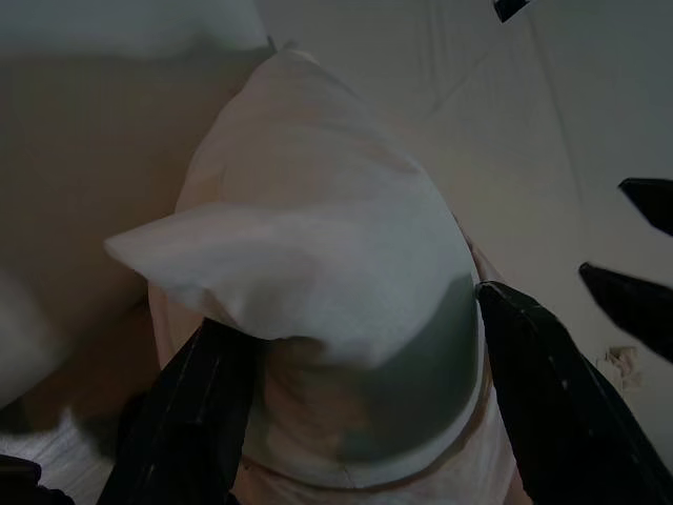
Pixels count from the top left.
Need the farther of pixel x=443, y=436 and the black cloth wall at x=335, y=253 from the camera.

There isn't a black cloth wall in this view.

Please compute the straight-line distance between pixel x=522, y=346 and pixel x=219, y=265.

Best guess: 5.8 centimeters.

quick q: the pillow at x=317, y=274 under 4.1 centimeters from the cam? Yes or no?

No.

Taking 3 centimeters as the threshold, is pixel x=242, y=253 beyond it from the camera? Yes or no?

Yes.

